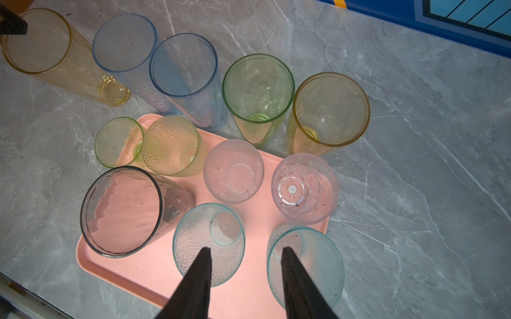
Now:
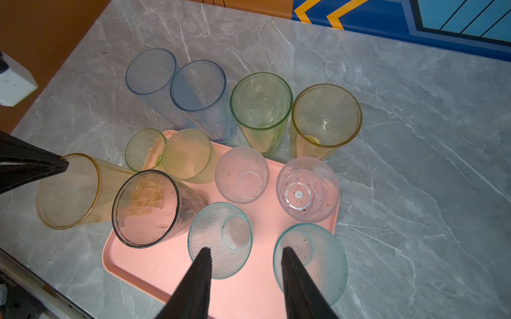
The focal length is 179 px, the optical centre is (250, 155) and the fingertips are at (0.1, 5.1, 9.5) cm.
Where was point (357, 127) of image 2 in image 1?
[364, 125]
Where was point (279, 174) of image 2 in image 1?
[275, 170]
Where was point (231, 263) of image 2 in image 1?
[221, 262]
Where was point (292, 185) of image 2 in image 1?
[286, 179]
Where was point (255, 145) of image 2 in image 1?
[248, 136]
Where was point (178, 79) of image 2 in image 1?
[159, 55]
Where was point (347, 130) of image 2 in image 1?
[351, 126]
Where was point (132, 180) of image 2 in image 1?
[105, 177]
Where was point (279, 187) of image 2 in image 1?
[273, 182]
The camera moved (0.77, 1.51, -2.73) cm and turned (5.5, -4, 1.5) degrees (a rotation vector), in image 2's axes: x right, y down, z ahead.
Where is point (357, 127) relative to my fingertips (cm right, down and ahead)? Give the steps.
Match in image 1: (364, 125)
Lens distortion: small
Corrected for the turn = (364, 125) rotated by (-5.5, 4, -1.5) degrees = (380, 138)
Disparity in x = 380 - 357 = 23 px
Pixels from centre = 380 - 250 = 130 px
Depth = (focal length * move right - pixels from centre * move ahead) / disparity = (179 * 0.77 - 130 * (-2.73)) / 23 = (137.83 - (-354.9)) / 23 = 492.73 / 23 = 21.4 cm
Right of the camera ~ 12.9 cm
Down from the camera ~ -3.1 cm
From the fingertips = (right, down, depth) - fingertips = (12.9, -3.1, 21.4) - (0.1, 5.1, 9.5) = (12.8, -8.2, 11.9) cm
Between the fingers? no
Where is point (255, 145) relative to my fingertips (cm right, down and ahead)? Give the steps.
Match in image 1: (248, 136)
Lens distortion: small
Corrected for the turn = (248, 136) rotated by (-5.5, 4, -1.5) degrees = (260, 153)
Disparity in y = 153 - 145 = 8 px, too small to triangulate
Depth by eye ~ 29.8 cm
Right of the camera = (x - centre x) * depth / focal length = (255 - 250) * 29.8 / 179 = 0.8 cm
Down from the camera = (y - centre y) * depth / focal length = (145 - 155) * 29.8 / 179 = -1.7 cm
From the fingertips = (right, down, depth) - fingertips = (0.8, -1.7, 29.8) - (0.1, 5.1, 9.5) = (0.7, -6.8, 20.3) cm
Between the fingers? no
